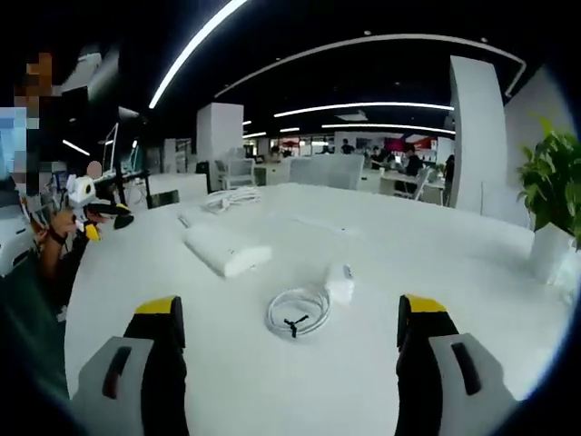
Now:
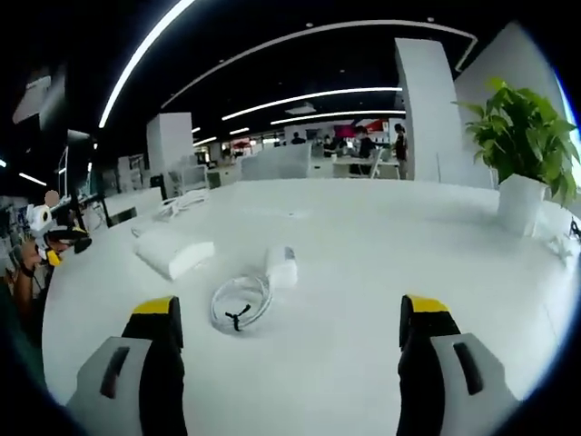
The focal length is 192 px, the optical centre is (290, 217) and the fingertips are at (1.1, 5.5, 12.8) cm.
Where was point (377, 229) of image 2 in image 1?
[422, 258]
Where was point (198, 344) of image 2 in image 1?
[252, 347]
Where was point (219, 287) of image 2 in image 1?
[278, 294]
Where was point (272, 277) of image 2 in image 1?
[331, 292]
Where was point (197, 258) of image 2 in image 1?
[253, 261]
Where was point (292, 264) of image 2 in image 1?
[349, 283]
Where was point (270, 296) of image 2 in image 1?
[329, 310]
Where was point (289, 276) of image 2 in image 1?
[345, 293]
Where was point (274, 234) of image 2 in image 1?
[330, 249]
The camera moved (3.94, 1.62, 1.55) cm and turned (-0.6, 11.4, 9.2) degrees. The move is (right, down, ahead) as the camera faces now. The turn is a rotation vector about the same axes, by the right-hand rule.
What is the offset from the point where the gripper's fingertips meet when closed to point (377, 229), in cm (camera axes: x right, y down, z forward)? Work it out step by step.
In image 1: (422, 258)
Lens distortion: too large to triangulate
Depth ~ 33.0 cm
Right of the camera ~ 16.0 cm
Down from the camera ~ 2.3 cm
From the fingertips = (right, down, depth) - fingertips = (16.0, 2.3, 33.0) - (1.1, 5.5, 12.8) = (14.9, -3.2, 20.2) cm
If I closed now, would that point be between the fingertips? no
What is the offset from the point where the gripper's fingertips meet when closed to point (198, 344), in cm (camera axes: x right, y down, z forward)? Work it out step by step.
In image 1: (252, 347)
Lens distortion: too large to triangulate
Depth ~ 13.3 cm
Right of the camera ~ -8.5 cm
Down from the camera ~ 11.8 cm
From the fingertips = (right, down, depth) - fingertips = (-8.5, 11.8, 13.3) - (1.1, 5.5, 12.8) = (-9.6, 6.3, 0.5) cm
If I closed now, would that point be between the fingertips? no
